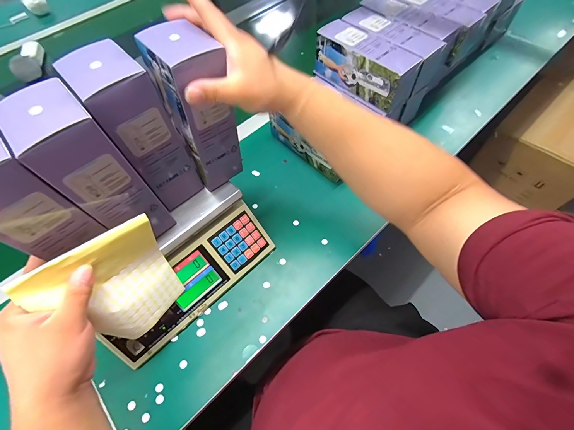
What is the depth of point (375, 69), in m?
0.508
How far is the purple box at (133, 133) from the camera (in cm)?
35.5
